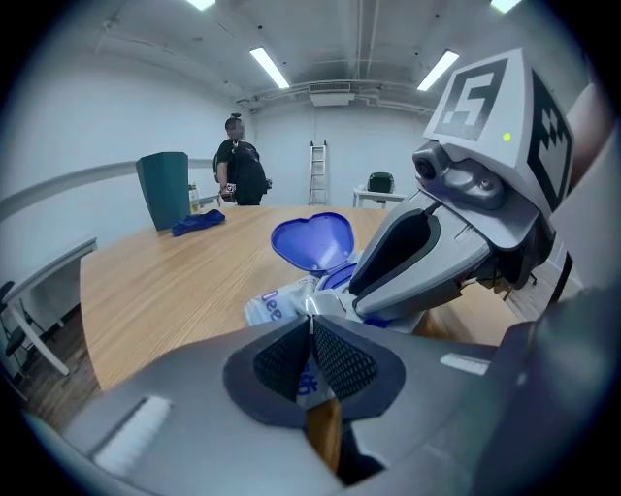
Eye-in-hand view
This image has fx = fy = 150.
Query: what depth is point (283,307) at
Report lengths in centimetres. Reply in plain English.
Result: Point (283,307) has a depth from the camera of 12.7 centimetres.
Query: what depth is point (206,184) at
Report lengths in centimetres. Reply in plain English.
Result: Point (206,184) has a depth from the camera of 241.4 centimetres.
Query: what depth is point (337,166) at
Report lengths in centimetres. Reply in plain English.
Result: Point (337,166) has a depth from the camera of 340.5 centimetres.
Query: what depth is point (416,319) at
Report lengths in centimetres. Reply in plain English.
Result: Point (416,319) has a depth from the camera of 10.4 centimetres.
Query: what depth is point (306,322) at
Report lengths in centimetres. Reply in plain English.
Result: Point (306,322) has a depth from the camera of 10.1 centimetres.
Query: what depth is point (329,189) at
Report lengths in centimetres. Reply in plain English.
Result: Point (329,189) has a depth from the camera of 365.6 centimetres.
